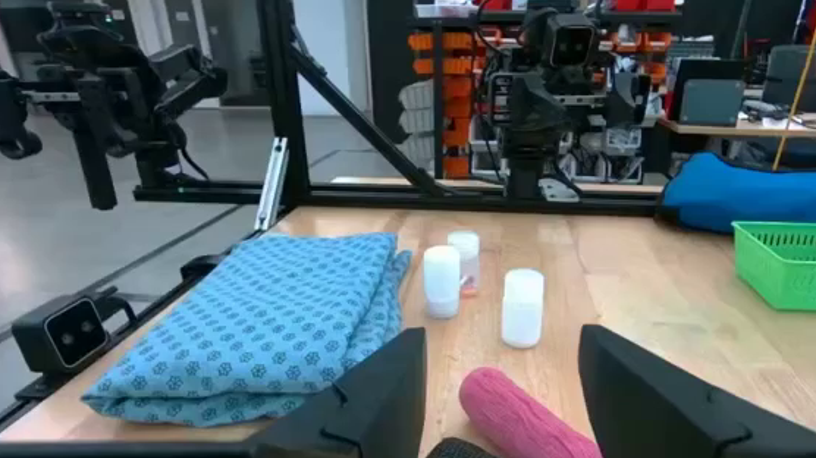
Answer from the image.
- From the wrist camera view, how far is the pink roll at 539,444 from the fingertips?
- ~17.0 cm
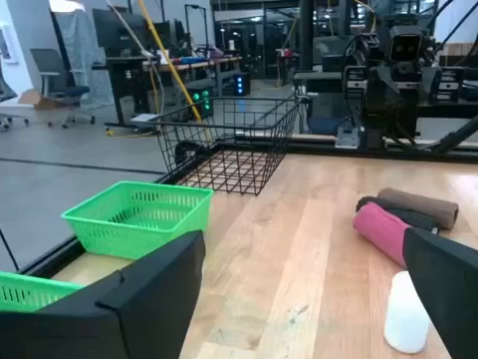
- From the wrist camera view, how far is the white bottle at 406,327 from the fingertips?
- ~19.7 cm
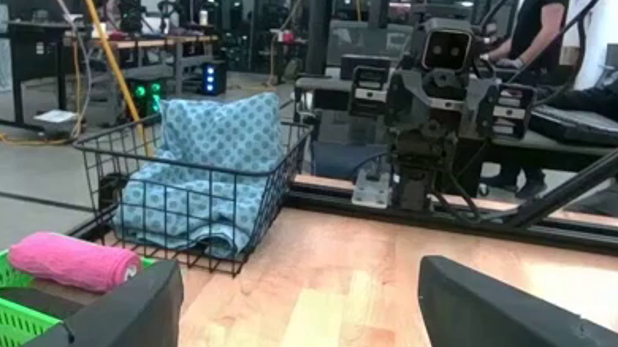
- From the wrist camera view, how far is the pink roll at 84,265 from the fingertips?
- ~36.0 cm
